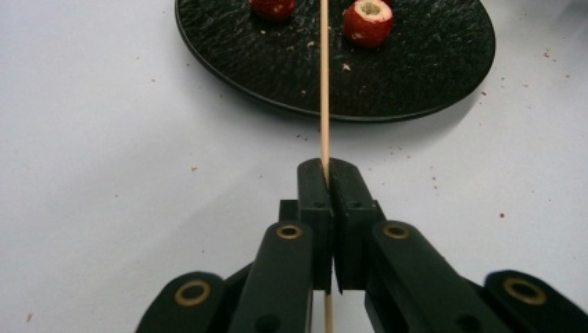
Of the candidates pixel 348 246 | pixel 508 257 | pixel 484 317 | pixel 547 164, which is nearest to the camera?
pixel 484 317

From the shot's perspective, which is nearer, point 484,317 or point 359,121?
point 484,317

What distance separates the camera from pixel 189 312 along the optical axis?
5.2 centimetres

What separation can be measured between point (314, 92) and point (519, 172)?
12.3cm

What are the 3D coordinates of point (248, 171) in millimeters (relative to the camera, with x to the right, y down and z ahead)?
(-23, 2, 154)

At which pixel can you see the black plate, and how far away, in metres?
(418, 77), 0.180 metres

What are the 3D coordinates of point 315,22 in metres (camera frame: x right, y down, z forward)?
(0.015, -0.099, 0.207)

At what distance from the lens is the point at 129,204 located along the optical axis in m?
0.140

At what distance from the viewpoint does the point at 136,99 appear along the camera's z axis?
0.173m

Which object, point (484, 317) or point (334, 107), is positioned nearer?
point (484, 317)

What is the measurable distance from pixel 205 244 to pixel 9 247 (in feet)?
0.269

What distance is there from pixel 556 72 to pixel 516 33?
45 millimetres

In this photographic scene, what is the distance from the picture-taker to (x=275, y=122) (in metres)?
0.171

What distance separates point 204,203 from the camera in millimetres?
144

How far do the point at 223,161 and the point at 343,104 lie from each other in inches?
2.70

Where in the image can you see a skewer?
[322,83]

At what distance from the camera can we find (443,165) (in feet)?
0.541

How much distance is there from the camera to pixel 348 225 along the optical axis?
0.249 feet

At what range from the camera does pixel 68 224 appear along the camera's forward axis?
0.134m
